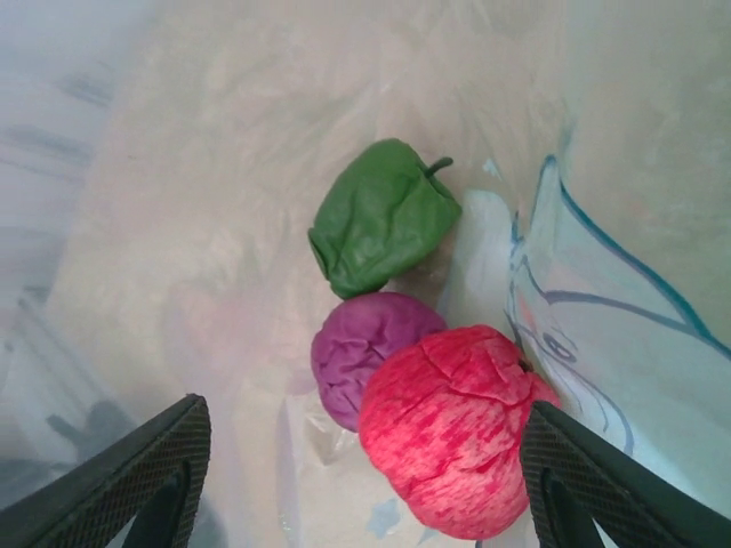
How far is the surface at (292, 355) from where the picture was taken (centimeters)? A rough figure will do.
About 32 cm.
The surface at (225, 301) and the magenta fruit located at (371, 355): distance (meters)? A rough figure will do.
About 0.19 m.
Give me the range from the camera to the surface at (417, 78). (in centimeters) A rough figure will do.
About 29 cm.
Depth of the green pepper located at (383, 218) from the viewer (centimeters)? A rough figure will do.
About 23 cm.
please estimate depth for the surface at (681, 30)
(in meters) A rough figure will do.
About 0.21 m.
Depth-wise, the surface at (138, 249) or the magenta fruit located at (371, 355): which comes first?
The magenta fruit located at (371, 355).
